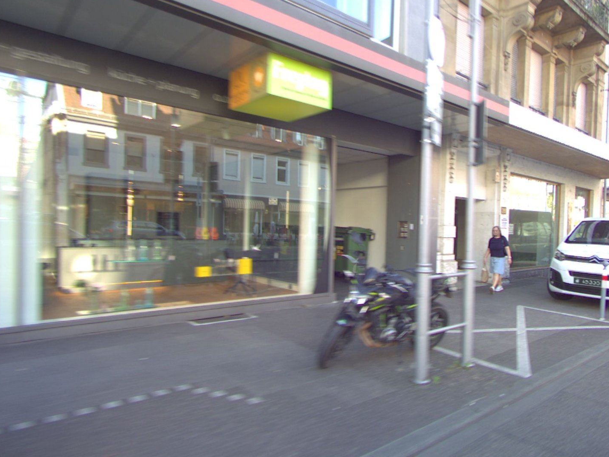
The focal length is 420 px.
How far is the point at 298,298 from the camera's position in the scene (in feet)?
24.2

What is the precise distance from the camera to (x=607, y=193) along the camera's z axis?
17171mm

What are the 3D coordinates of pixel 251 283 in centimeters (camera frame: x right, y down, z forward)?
(-116, 115, 935)

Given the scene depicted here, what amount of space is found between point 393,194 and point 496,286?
3152 millimetres

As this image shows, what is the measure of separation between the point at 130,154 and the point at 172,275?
3.88 m

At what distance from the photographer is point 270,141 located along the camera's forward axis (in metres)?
9.01

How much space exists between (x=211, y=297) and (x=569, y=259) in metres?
7.28

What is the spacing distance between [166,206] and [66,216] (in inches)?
88.2

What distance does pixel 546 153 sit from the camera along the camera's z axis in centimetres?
1281

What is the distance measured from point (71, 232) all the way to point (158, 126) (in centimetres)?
416

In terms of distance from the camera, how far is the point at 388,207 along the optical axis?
395 inches

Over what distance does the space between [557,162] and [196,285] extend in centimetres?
1234

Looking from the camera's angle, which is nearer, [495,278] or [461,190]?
[495,278]

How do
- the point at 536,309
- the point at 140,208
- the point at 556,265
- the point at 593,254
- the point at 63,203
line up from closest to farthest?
the point at 536,309
the point at 593,254
the point at 556,265
the point at 63,203
the point at 140,208

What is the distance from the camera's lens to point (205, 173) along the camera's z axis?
12315mm

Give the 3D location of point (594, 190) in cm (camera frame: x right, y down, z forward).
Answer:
(1149, -144, 1640)

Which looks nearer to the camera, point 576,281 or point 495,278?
point 576,281

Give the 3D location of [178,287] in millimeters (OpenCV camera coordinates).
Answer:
(-2533, 1143, 8646)

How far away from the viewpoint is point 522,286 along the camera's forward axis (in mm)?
10609

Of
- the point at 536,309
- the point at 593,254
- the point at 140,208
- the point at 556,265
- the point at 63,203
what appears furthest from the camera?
the point at 140,208

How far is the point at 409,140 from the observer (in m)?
9.12

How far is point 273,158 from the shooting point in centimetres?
1131

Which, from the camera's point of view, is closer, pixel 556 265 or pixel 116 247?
pixel 116 247
